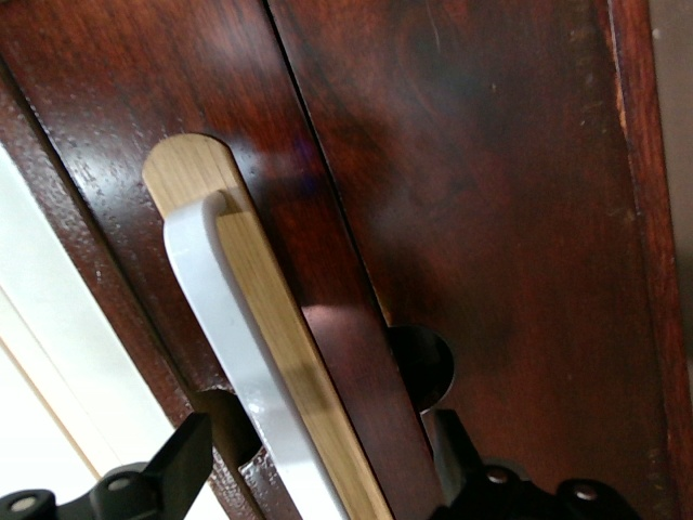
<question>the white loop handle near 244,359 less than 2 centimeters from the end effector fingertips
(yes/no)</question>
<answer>No.</answer>
